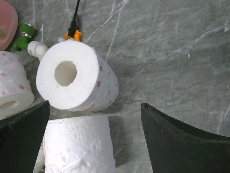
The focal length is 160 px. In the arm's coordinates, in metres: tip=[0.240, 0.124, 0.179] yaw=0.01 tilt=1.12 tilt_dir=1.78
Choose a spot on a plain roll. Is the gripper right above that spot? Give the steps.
Plain roll: pixel (77, 144)
Where the gripper would land: (130, 112)
Error right in the picture: about -0.053 m
Error up in the picture: about -0.048 m
Picture right, in the arm's axes = (cos(yaw), sin(yaw)) = (cos(0.01), sin(0.01)) = (1.000, 0.010)
Picture up, in the arm's axes = (-sin(yaw), cos(yaw)) = (-0.010, 1.000)
Move = error right * picture right + error up * picture up = -0.053 * (1.000, 0.010) + (-0.048) * (-0.010, 1.000) = (-0.053, -0.049) m
New position = tip + move = (0.240, 0.124) + (-0.053, -0.049) = (0.187, 0.075) m
Distance to move = sqrt((-0.053)^2 + (-0.049)^2) = 0.072 m
Lined up (within 0.02 m)? 0.072 >= 0.02, so no
